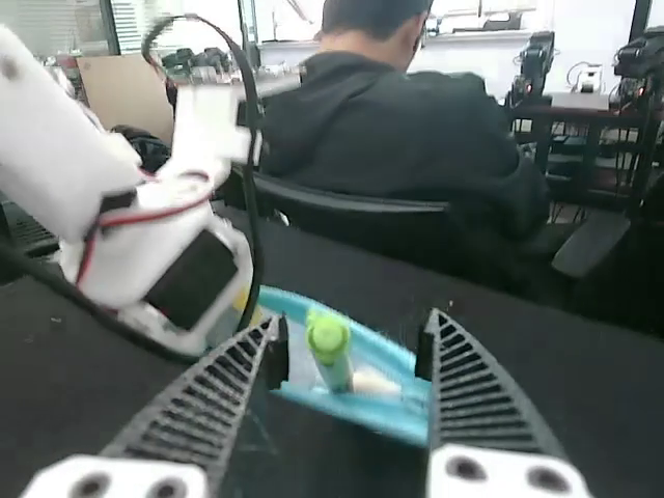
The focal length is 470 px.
Q1. So which is further, the spot at (472, 422) or the spot at (545, 317)?
A1. spot at (545, 317)

Q2. From the camera's point of view, is the spot at (295, 435) or the spot at (54, 479) farther away?
A2. spot at (295, 435)

Q3. what is distance between the spot at (295, 435) and the spot at (545, 317)
Give it in centimetres.
A3. 24.2

Q4. How far does the camera sit from the spot at (21, 399), in centimetres?
A4. 39.1

Q5. distance camera the spot at (370, 263)
Give it in centimetres.
A5. 53.1

Q6. Say the depth of the spot at (578, 47). Give it in centimetres.
A6. 212.5

